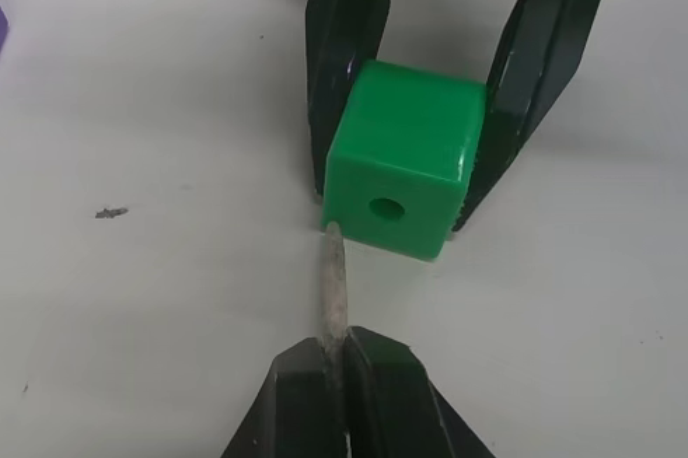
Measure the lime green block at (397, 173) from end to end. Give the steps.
True span ≈ 3.7 cm
Edges: (380, 245), (423, 72)
Apparent span = √((423 - 380)² + (245 - 72)²) = 178 px
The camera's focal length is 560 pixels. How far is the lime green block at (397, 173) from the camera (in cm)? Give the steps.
Depth = focal length · true span / apparent span = 560 · 3.7 / 178 = 11.6 cm
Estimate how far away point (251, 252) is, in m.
0.128
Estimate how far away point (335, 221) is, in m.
0.126
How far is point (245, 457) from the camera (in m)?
0.069
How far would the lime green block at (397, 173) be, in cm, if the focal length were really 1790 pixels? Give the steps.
Depth = focal length · true span / apparent span = 1790 · 3.7 / 178 = 37.2 cm
